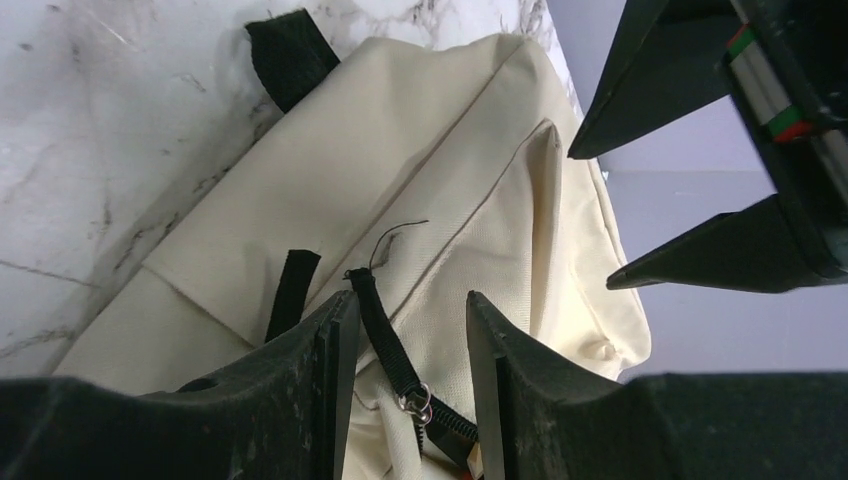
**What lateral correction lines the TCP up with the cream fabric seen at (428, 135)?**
0.6cm to the right

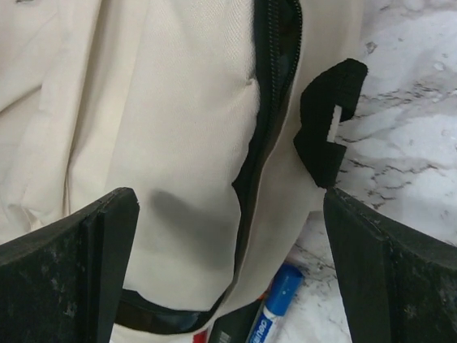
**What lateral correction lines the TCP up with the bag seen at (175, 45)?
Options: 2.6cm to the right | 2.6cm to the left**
2.6cm to the left

